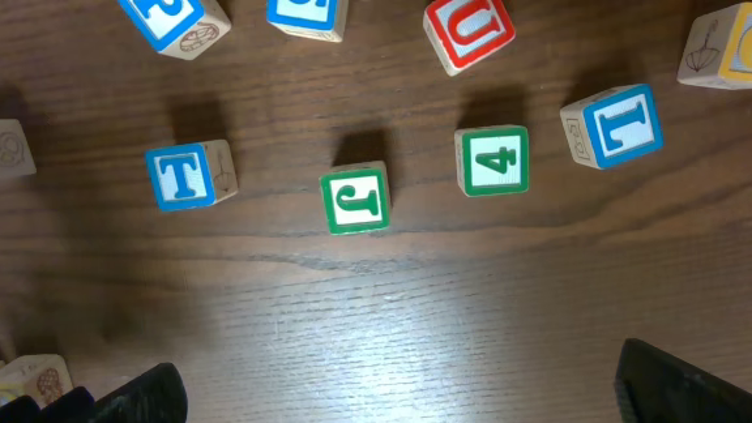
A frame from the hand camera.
what's the side-to-side gap from the fingers to the cube at column 610, row 122
Answer:
Right 9.9 cm.
Approach-axis distance from fingertips to the cube at column 610, row 122, please.
Answer:
Around 12.2 cm.
how much do i slide the jaws over and up or down so they're lined up on the block at column 747, row 38
Answer:
Right 15.2 cm, then up 7.2 cm.
How far does the hand have to reach forward to get level with the block at column 747, row 38?
Answer:
Around 12.6 cm.
